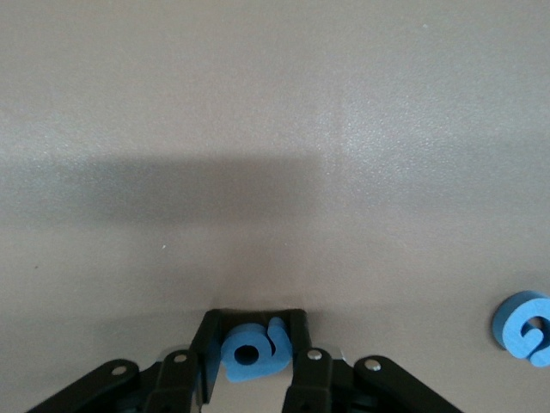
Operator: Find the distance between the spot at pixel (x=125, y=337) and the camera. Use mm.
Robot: 159 millimetres
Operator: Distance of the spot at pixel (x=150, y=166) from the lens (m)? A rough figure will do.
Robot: 0.15 metres
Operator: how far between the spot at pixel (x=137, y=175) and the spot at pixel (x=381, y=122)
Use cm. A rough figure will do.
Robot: 11 centimetres
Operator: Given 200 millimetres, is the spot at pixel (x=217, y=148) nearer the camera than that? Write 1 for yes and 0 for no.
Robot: 1
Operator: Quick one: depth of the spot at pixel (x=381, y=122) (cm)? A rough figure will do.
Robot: 15 centimetres
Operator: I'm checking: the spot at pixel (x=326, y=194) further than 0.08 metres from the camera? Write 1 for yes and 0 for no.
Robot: 1
